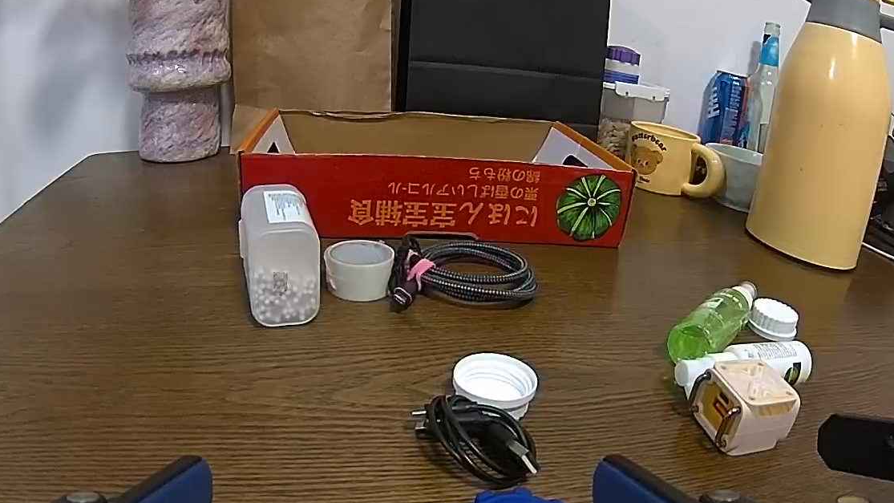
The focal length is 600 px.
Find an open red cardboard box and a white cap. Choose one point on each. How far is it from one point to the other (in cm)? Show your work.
Open red cardboard box: pixel (435, 206), depth ≈ 47.1 cm
White cap: pixel (494, 384), depth ≈ 28.3 cm
Gap across the image ≈ 12.0 cm
Depth gap = 47.1 - 28.3 = 18.8 cm
Distance = √(gap across the image² + depth gap²) = √(12.0² + 18.8²) = 22.3 cm
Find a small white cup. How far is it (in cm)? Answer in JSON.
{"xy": [357, 269], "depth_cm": 37.5}
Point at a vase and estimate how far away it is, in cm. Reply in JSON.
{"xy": [179, 74], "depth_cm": 62.6}
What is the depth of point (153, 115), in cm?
66.4
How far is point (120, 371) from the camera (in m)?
0.300
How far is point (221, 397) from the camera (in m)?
0.287
